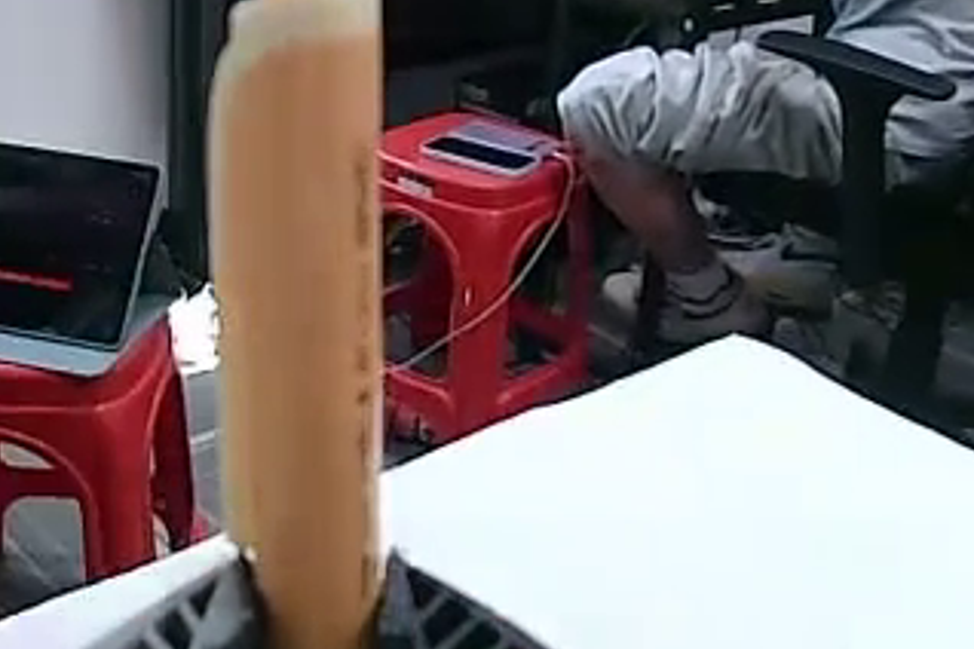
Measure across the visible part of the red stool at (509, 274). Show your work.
Actual size ≈ 26.4 cm
Opposite edges: (414, 278), (588, 272)
Size in pixels = √((588 − 414)² + (278 − 272)²) = 174 px
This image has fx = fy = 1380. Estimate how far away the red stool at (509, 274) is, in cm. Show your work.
Depth = focal length × actual size ÷ size in pixels = 1380 × 26.4 ÷ 174 = 209.4 cm
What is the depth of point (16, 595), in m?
1.616
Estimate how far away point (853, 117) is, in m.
1.694
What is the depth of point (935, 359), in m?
1.993
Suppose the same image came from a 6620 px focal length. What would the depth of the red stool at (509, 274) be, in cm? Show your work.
Depth = focal length × actual size ÷ size in pixels = 6620 × 26.4 ÷ 174 = 1004.4 cm
